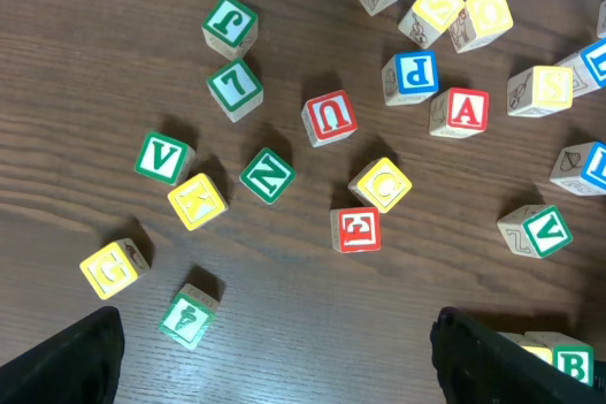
Seen from the camera, is the motion left or right when the hand shifts sideways from where the green block at [268, 174] is to where the pale yellow-faced cube at [115, 266] is?
left
To push the pale yellow-faced cube at [115, 266] toward the green block at [268, 174], which side of the pale yellow-faced cube at [115, 266] does my hand go on, right or left, from the camera's view?
left
